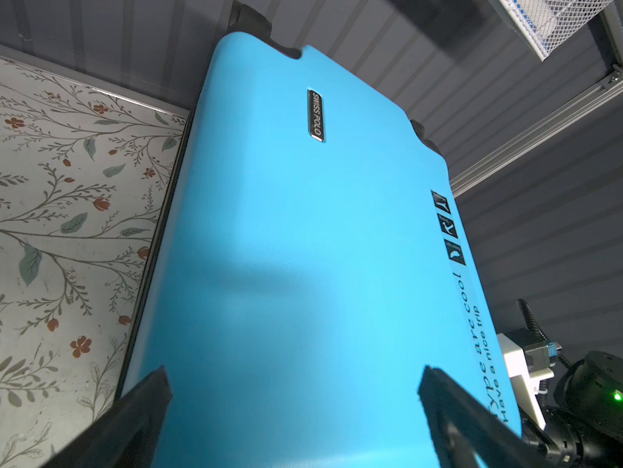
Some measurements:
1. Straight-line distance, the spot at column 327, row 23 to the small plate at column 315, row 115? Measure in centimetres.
26.3 cm
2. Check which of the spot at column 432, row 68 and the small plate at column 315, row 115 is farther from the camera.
the spot at column 432, row 68
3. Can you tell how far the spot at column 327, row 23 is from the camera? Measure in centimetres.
40.0 cm
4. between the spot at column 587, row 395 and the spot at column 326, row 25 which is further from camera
the spot at column 326, row 25
